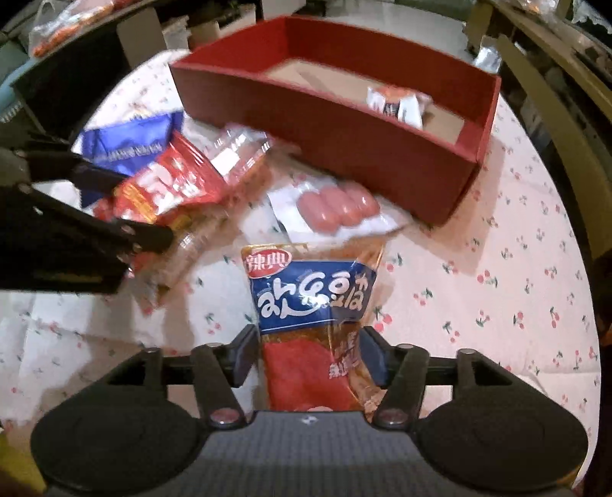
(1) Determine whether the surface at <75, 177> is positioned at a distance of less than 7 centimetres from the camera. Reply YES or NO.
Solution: NO
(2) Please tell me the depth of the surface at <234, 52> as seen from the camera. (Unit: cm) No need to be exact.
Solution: The surface at <234, 52> sits 25 centimetres from the camera.
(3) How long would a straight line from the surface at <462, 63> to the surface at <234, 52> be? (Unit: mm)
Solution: The distance separating the surface at <462, 63> and the surface at <234, 52> is roughly 252 millimetres.
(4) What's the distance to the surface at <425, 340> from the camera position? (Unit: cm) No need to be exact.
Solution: The surface at <425, 340> sits 17 centimetres from the camera.
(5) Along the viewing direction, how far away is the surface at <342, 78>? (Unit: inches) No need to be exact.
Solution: The depth of the surface at <342, 78> is 11 inches.
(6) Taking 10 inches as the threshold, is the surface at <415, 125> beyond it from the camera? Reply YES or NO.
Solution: NO
